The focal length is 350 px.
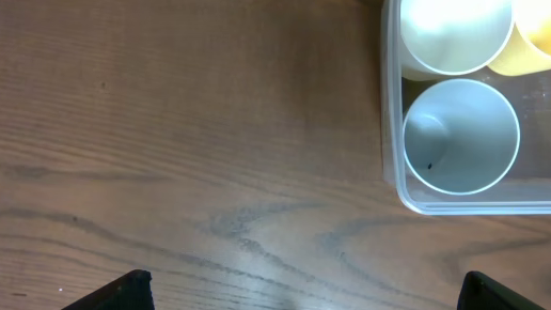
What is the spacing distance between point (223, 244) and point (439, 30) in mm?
259

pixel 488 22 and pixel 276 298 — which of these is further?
pixel 276 298

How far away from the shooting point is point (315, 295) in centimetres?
31.2

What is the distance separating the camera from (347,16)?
1.021ft

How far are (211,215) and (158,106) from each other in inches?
4.37

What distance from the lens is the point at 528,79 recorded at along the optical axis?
11.54 inches

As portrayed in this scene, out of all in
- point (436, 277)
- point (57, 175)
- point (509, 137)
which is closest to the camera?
point (509, 137)

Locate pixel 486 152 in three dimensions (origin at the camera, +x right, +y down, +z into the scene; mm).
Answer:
(154, -2, 242)

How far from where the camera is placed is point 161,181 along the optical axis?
1.070 feet

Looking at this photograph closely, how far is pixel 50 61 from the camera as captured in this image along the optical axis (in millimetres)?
337

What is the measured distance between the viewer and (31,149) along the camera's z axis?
338 mm

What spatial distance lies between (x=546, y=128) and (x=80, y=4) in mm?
437

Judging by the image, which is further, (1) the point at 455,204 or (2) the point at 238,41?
(2) the point at 238,41

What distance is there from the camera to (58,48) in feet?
1.103

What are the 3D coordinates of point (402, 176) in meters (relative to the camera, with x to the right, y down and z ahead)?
(0.080, 0.014, 0.213)

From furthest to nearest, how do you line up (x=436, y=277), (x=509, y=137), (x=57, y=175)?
(x=57, y=175), (x=436, y=277), (x=509, y=137)

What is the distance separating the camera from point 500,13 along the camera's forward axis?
0.221 metres

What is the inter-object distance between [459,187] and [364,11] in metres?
0.176

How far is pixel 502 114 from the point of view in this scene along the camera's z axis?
217 millimetres

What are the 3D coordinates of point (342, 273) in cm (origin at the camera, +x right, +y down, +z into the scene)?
(6.1, 10.8, 31.0)

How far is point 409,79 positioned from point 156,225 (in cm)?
26.3

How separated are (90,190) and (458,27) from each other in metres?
0.345

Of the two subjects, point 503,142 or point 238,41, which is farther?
point 238,41
